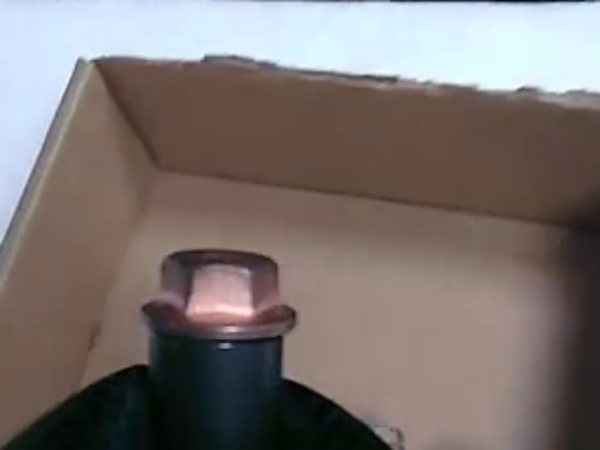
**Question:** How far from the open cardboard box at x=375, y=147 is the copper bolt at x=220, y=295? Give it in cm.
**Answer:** 10.9 centimetres.

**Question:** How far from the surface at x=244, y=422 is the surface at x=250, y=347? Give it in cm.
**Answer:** 1.2 centimetres.

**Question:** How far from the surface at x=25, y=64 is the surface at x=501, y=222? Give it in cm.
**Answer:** 16.9 centimetres.

